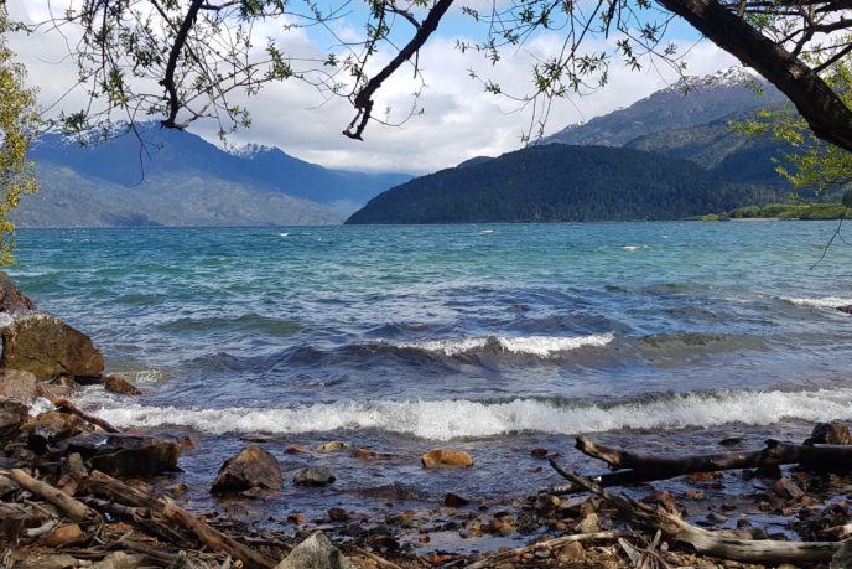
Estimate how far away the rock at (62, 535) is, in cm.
480.5
